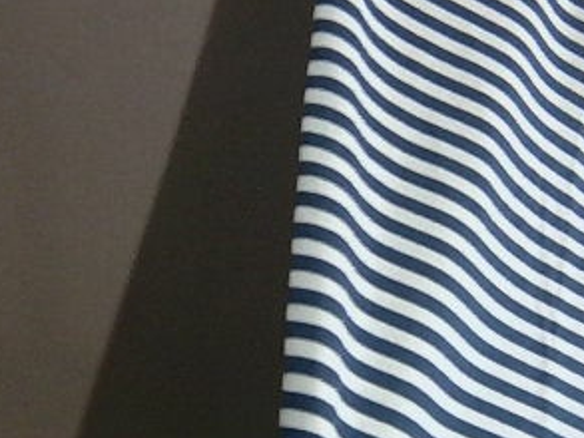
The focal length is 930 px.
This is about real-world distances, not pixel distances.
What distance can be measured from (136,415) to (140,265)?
0.104ft

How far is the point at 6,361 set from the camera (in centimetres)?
18.2

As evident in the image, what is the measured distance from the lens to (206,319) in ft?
0.647

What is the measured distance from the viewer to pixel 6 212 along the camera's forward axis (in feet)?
0.621

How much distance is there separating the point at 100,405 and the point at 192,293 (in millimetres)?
31

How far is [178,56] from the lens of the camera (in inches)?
8.16

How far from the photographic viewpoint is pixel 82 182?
7.69 inches

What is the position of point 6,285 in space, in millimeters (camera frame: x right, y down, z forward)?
(-58, 14, 186)

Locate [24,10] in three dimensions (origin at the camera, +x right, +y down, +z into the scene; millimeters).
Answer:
(-57, -44, 198)

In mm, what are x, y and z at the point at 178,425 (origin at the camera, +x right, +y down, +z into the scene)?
(-24, 43, 191)

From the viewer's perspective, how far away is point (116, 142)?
0.200m

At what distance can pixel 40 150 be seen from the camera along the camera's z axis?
19.4 cm

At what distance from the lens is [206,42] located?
21.0 centimetres

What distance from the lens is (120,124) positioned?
201 mm
